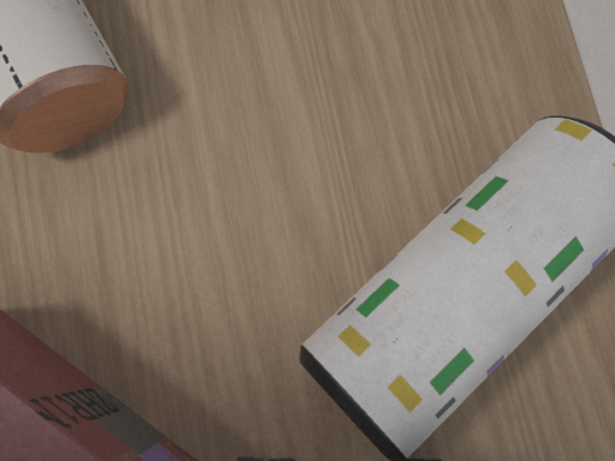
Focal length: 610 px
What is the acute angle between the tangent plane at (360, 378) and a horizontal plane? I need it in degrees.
12

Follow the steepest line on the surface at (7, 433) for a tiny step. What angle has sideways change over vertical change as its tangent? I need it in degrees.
90

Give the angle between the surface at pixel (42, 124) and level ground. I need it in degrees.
90

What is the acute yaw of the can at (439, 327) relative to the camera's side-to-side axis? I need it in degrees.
43

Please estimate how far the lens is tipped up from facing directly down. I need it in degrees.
11

